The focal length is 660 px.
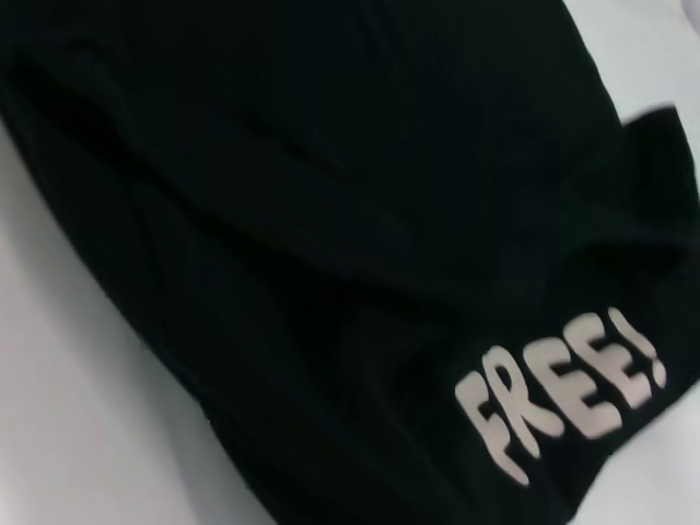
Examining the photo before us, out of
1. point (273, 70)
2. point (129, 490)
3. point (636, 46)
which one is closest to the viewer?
point (129, 490)

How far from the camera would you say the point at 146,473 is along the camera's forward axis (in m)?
0.197

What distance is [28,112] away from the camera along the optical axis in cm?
21.9

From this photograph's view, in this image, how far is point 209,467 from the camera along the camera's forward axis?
0.689ft

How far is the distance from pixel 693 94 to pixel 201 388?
61.0 centimetres

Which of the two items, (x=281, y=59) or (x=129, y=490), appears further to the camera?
(x=281, y=59)

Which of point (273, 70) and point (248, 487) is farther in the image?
point (273, 70)

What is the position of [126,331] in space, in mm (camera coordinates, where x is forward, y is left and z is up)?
(210, 68, -21)

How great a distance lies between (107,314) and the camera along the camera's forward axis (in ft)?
0.682

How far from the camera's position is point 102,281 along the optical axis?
21.1 centimetres

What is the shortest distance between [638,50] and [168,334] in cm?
53.8

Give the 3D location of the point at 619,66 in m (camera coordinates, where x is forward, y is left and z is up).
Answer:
(0.553, -0.227, 0.164)

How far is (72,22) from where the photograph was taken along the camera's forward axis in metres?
0.241

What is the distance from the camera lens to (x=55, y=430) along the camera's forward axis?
7.32 inches

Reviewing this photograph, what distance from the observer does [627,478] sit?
13.71 inches

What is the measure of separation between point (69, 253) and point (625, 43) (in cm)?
53.1

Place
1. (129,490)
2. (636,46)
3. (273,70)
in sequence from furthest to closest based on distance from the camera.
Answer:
(636,46) > (273,70) > (129,490)

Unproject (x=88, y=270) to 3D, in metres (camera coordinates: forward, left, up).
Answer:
(0.210, 0.080, -0.002)

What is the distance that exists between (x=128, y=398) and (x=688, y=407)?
13.78 inches

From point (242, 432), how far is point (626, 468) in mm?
230

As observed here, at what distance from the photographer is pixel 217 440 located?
21.5 cm

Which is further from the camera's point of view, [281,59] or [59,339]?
[281,59]
